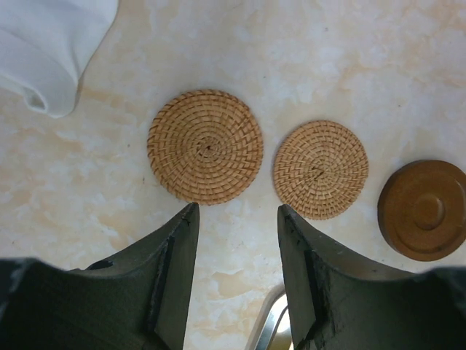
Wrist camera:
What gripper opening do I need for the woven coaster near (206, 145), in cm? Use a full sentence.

Side to side, the width of the woven coaster near (206, 145) is about 10.6 cm.

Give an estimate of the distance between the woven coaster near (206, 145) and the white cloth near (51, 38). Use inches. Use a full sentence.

A string stretched from the woven coaster near (206, 145) to the white cloth near (51, 38) would measure 6.0 in.

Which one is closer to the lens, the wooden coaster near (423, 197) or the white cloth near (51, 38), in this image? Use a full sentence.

Between the wooden coaster near (423, 197) and the white cloth near (51, 38), the lens is nearest to the white cloth.

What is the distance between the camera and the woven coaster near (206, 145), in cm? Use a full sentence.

Seen from the camera, the woven coaster near (206, 145) lies at a depth of 26.7 cm.

